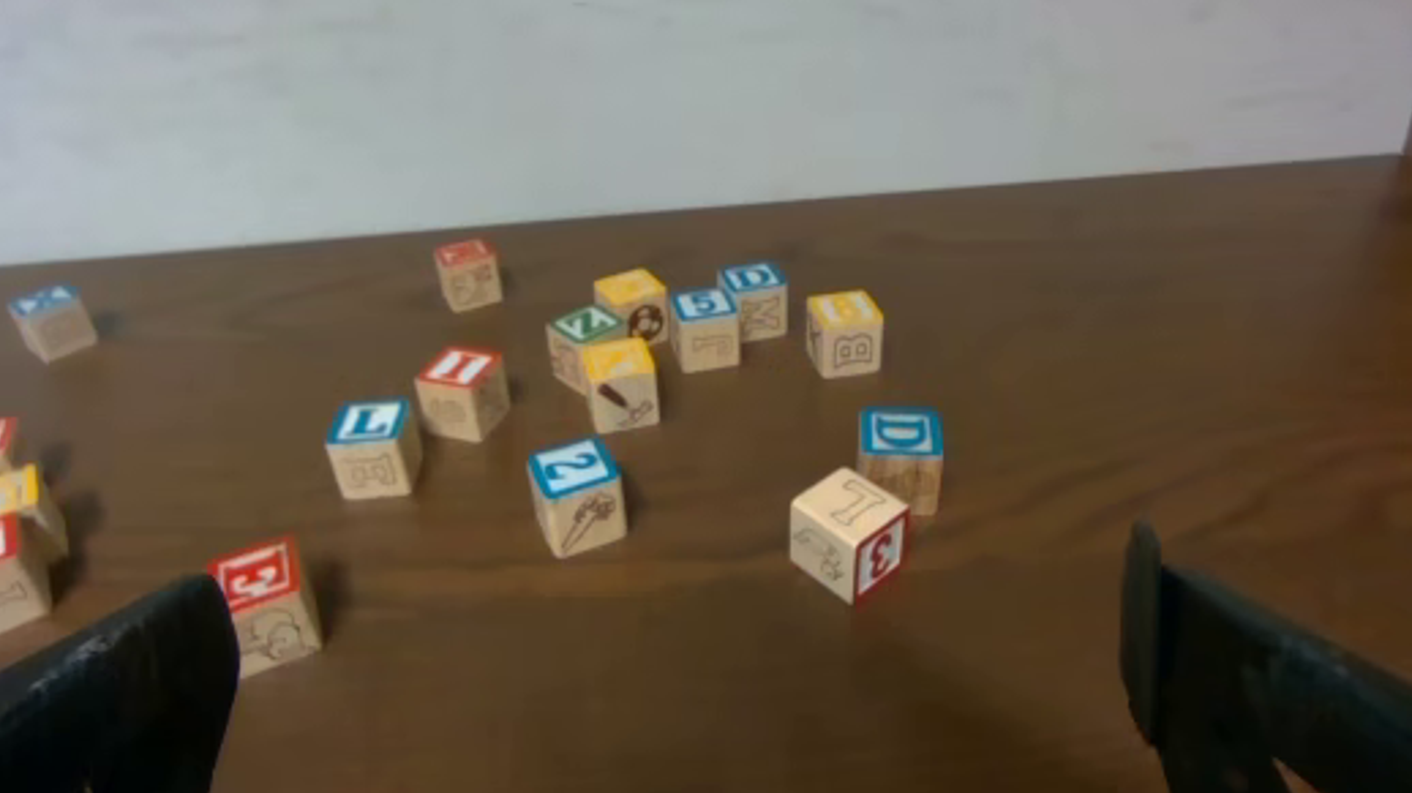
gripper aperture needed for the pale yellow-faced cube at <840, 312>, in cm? approx. 3.6cm
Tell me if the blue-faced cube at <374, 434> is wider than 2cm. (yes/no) yes
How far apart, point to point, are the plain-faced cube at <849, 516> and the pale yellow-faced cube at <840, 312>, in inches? approx. 5.8in
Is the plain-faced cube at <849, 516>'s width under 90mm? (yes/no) yes
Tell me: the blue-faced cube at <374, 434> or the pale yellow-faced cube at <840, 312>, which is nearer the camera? the blue-faced cube
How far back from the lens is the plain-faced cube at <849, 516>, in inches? approx. 12.3in
